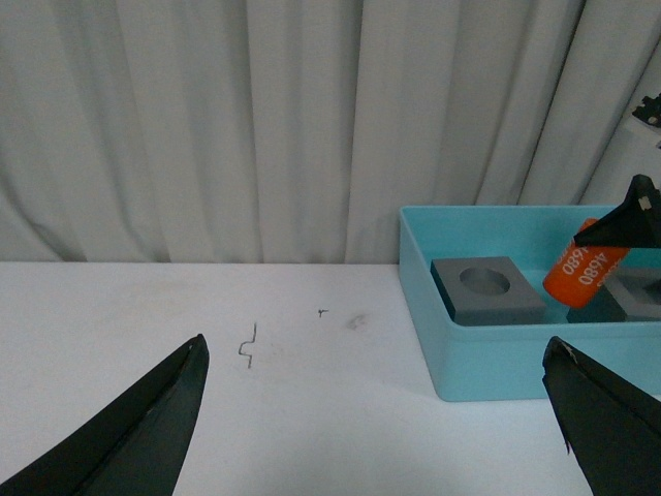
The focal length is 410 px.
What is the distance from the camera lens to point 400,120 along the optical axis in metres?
0.47

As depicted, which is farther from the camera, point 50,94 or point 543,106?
point 543,106

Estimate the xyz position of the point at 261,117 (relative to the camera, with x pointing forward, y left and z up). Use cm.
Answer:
(46.3, 7.7, 15.4)

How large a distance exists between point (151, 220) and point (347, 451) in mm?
388

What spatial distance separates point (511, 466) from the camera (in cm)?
34.1

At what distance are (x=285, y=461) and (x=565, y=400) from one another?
0.990ft

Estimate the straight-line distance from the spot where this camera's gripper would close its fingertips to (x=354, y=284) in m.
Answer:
0.46

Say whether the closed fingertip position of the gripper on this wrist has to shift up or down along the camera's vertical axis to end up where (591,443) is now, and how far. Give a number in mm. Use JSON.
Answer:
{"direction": "down", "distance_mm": 18}

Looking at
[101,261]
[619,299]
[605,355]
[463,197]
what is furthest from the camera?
[101,261]

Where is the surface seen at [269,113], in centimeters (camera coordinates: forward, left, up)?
(46.0, 6.8, 15.7)

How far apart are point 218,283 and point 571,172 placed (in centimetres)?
48.0

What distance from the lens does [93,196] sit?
1.694 ft

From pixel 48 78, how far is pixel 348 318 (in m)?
0.42

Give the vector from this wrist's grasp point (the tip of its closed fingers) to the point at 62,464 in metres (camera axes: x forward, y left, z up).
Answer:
(-0.040, 0.049, -0.010)

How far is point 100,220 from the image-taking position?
540 mm

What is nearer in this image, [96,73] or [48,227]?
[96,73]

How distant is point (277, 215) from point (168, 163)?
0.14m

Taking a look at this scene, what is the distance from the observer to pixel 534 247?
0.57 m

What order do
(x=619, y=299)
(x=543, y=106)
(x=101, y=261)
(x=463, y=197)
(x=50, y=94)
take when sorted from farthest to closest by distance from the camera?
(x=101, y=261) → (x=463, y=197) → (x=543, y=106) → (x=50, y=94) → (x=619, y=299)

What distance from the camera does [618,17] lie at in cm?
41.5

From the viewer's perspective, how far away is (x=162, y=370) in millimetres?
84

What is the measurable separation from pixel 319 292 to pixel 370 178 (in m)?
0.16

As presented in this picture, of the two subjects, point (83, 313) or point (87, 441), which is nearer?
point (87, 441)

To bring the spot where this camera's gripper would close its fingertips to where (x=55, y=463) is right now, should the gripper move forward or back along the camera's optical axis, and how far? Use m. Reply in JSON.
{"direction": "back", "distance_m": 0.040}

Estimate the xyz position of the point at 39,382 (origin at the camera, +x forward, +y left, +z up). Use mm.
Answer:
(410, 291, -129)

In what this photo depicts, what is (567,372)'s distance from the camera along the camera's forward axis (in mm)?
91

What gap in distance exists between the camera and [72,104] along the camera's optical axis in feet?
1.47
